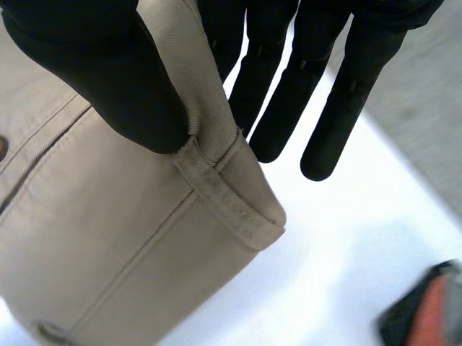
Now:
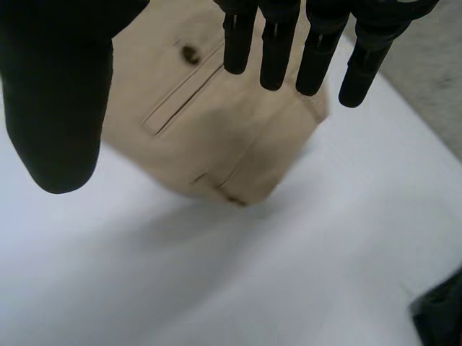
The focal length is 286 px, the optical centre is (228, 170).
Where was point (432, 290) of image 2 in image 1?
[393, 304]
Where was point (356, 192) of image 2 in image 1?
[335, 226]
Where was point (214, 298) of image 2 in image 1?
[227, 330]
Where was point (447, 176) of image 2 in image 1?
[413, 198]
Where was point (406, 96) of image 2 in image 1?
[379, 123]
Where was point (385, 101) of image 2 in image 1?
[361, 130]
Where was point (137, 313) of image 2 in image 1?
out of view
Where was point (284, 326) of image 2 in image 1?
out of view
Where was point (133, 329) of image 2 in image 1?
out of view
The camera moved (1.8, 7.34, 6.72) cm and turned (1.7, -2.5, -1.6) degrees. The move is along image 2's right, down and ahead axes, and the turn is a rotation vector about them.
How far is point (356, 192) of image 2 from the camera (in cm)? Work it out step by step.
Match in image 1: (335, 226)
Lens distortion: small
Corrected for the turn = (335, 226) rotated by (-1.7, 2.5, 1.6) degrees = (348, 239)
Disparity in y = 239 - 192 = 47 px
Pixels from centre = 239 - 170 = 69 px
Depth = (focal length × move down - pixels from centre × move ahead) / disparity = (286 × 7.34 - 69 × 6.72) / 47 = (2099.24 - 463.68) / 47 = 1635.56 / 47 = 34.8 cm
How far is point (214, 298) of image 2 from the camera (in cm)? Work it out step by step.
Match in image 1: (227, 330)
Lens distortion: small
Corrected for the turn = (227, 330) rotated by (-1.7, 2.5, 1.6) degrees = (235, 341)
Disparity in y = 341 - 298 = 43 px
Pixels from centre = 341 - 170 = 171 px
Depth = (focal length × move down - pixels from centre × move ahead) / disparity = (286 × 7.34 - 171 × 6.72) / 43 = (2099.24 - 1149.12) / 43 = 950.12 / 43 = 22.1 cm
